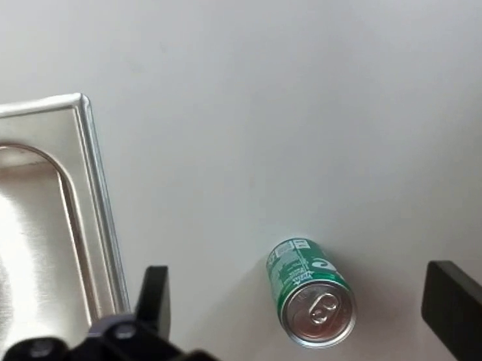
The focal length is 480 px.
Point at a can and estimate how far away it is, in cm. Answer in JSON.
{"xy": [311, 289], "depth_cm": 34.0}
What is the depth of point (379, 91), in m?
0.391
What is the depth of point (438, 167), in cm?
40.8
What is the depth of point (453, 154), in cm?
40.4
